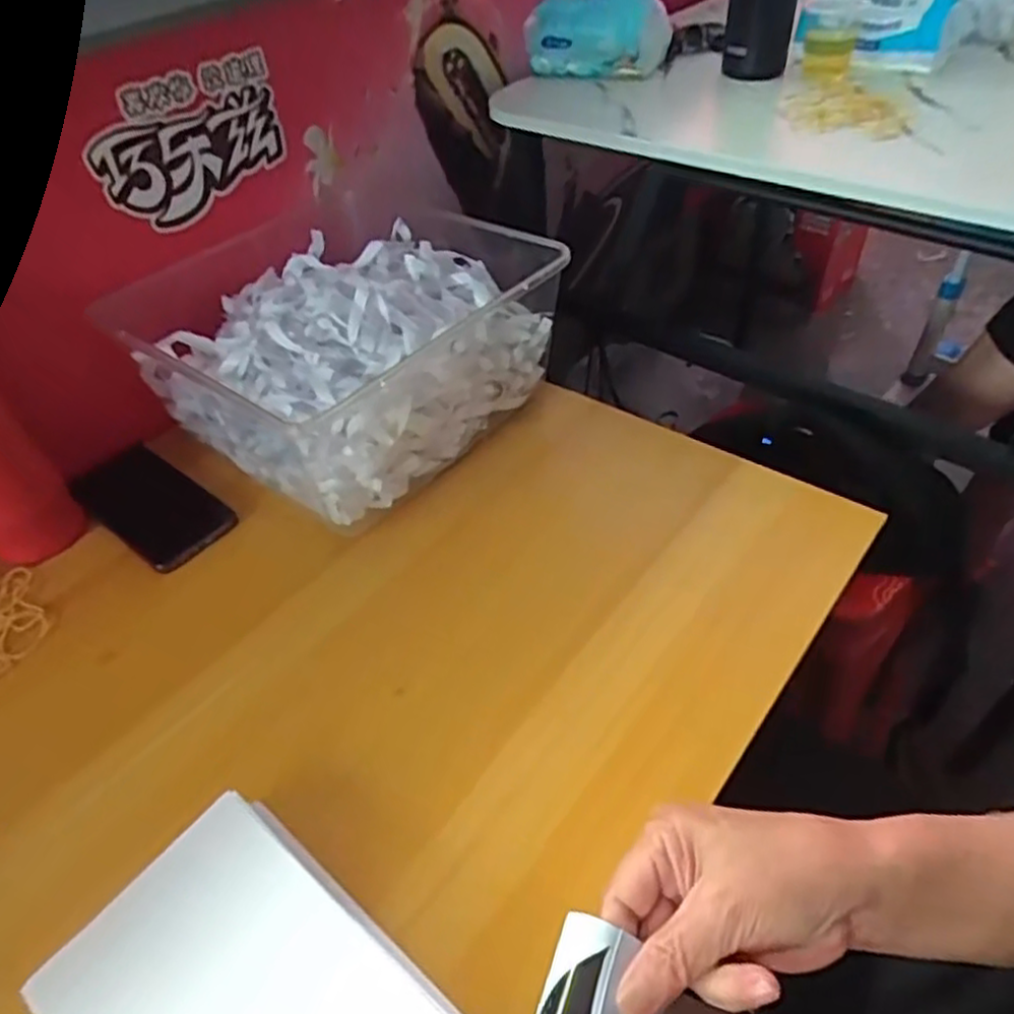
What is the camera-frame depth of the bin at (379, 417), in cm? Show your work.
Opposite edges: (91, 314), (553, 314)
Physical size across the line of sight ~ 41.8 cm
Apparent size = 553 - 91 = 462 px
Focal length ~ 710 px
Depth = focal length * physical size / apparent size = 710 * 41.8 / 462 = 64.2 cm
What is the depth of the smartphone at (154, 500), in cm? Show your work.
Opposite edges: (100, 463), (204, 549)
Physical size across the line of sight ~ 11.7 cm
Apparent size = sqrt((204 - 100)**2 + (549 - 463)**2) = 135 px
Depth = focal length * physical size / apparent size = 710 * 11.7 / 135 = 61.5 cm
